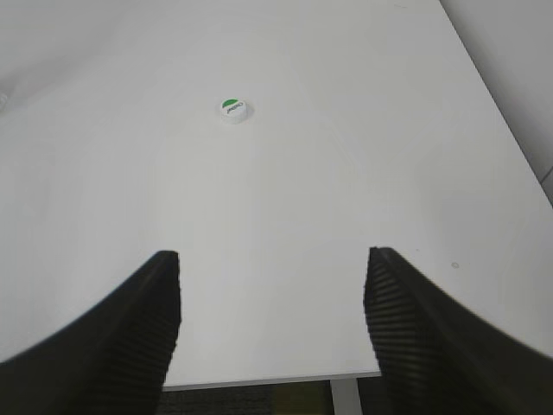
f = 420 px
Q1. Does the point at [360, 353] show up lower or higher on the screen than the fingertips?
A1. lower

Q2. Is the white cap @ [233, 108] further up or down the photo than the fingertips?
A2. up

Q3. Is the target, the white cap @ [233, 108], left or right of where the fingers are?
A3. left

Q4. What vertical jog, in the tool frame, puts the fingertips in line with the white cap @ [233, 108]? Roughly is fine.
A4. down: 0.05m

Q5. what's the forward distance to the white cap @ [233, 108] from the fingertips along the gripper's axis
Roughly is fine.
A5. 0.44m

